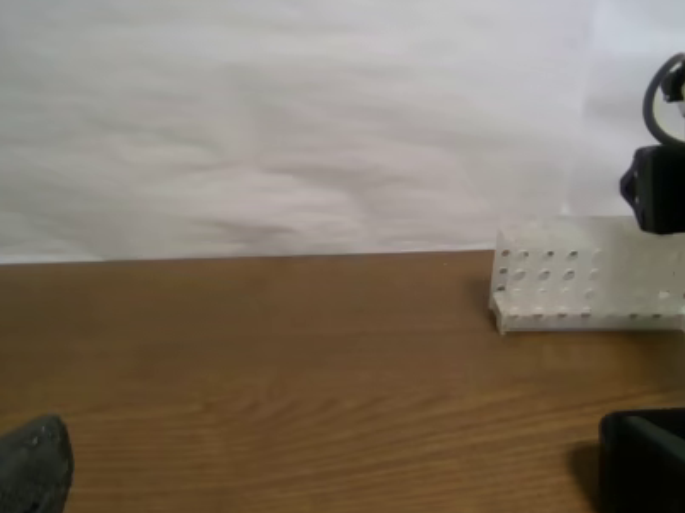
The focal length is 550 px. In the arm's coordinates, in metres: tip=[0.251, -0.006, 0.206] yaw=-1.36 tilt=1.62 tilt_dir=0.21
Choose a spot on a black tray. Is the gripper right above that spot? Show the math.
Black tray: pixel (655, 484)
Going straight down, the gripper lands: below the image
Error right in the image ≈ 0.047 m
Error up in the image ≈ -0.012 m (measured in the arm's xy plane; from this camera angle, the point appears above the landing spot)
Image right, in the arm's axes = (cos(yaw), sin(yaw)) = (cos(-1.36), sin(-1.36)) = (0.209, -0.978)
Image up, in the arm's axes = (-sin(yaw), cos(yaw)) = (0.978, 0.209)
Move = error right × image right + error up × image up = 0.047 × (0.209, -0.978) + (-0.012) × (0.978, 0.209) = (-0.002, -0.048) m
Target = tip + move = (0.251, -0.006) + (-0.002, -0.048) = (0.249, -0.054) m
Distance to move = √((-0.002)² + (-0.048)²) = 0.048 m
Lined up (within 0.02 m)? 0.048 ≥ 0.02, so no
